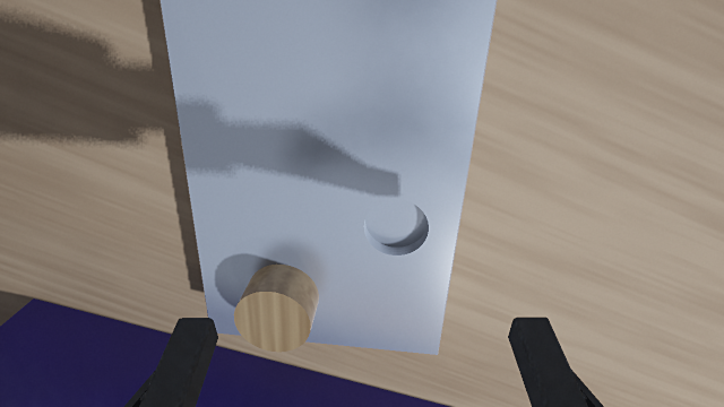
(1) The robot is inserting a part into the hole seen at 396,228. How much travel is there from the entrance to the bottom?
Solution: 6 millimetres
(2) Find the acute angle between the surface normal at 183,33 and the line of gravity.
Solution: 0°
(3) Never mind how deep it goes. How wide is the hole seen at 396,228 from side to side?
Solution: 26 millimetres
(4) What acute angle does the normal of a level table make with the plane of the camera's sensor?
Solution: 63°
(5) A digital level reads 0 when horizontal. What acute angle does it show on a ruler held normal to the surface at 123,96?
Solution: 90°
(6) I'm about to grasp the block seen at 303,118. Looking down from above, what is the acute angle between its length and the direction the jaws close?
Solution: 87°
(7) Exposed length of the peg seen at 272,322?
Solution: 19 millimetres
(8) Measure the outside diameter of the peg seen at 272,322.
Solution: 32 millimetres
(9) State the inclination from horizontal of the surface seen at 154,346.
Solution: 90°
